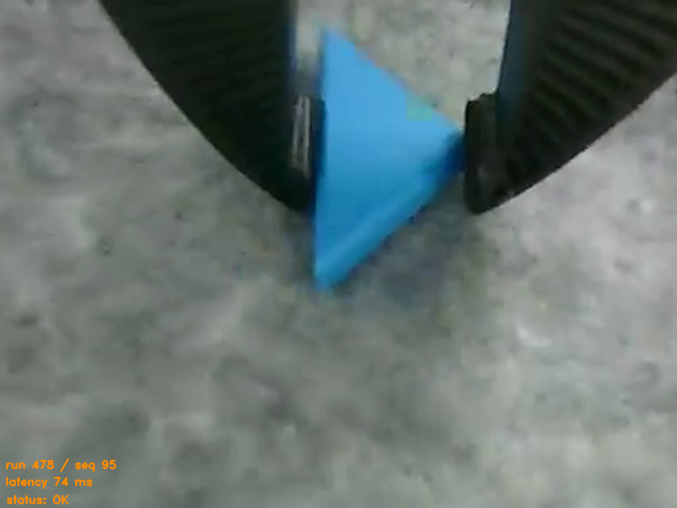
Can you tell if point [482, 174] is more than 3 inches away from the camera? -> Yes
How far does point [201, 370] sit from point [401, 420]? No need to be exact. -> 1 inch
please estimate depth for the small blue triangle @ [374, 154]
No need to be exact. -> 4 inches
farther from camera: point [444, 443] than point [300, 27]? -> No
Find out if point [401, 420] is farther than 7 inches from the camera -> No
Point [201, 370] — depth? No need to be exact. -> 4 inches
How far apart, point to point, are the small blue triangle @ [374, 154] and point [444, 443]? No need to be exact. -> 2 inches
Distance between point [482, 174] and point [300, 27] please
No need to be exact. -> 2 inches
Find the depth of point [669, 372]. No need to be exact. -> 4 inches
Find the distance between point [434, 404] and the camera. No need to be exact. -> 4 inches
